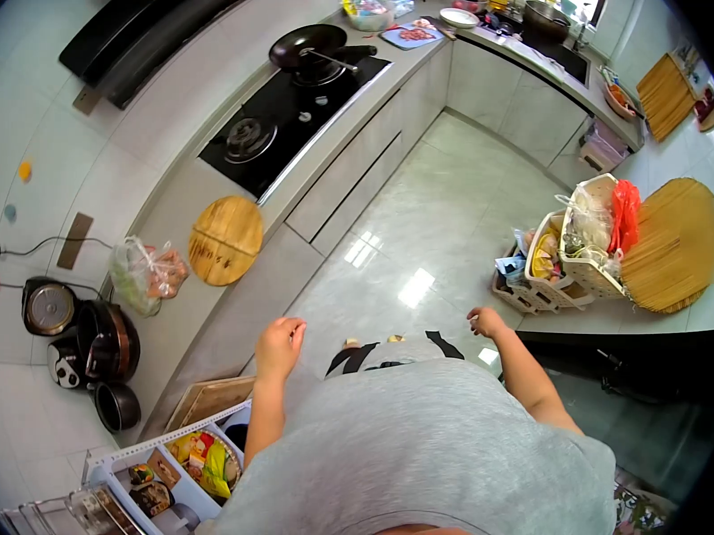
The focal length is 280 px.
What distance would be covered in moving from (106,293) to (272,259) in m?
0.83

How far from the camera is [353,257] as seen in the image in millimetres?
1586

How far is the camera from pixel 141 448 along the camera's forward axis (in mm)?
566

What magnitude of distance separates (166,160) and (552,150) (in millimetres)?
1981

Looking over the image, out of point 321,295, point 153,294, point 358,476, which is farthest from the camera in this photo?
point 321,295

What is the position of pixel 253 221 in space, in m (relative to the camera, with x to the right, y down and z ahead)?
(-0.324, -0.145, 0.809)

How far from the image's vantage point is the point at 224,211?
2.725 feet

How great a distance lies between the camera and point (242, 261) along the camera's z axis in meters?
0.78

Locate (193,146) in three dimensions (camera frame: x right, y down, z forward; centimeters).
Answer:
(-67.3, -51.2, 91.8)

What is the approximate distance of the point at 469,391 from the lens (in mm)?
248

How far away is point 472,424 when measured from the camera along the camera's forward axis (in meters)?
0.21

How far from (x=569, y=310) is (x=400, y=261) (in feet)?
3.13

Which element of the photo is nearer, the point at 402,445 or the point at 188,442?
the point at 402,445

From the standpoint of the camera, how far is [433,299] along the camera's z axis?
4.849 ft

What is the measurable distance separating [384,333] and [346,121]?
105.6 cm

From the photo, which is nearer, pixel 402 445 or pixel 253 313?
pixel 402 445

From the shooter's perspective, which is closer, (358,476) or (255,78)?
(358,476)

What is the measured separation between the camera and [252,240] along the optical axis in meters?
0.79

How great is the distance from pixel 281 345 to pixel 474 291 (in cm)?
128.8

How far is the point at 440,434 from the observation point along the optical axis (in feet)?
0.67

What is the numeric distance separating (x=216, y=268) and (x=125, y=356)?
0.51 meters

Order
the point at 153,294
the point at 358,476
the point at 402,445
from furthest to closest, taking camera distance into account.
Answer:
the point at 153,294, the point at 402,445, the point at 358,476

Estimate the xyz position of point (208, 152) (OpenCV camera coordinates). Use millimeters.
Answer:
(-600, -477, 933)
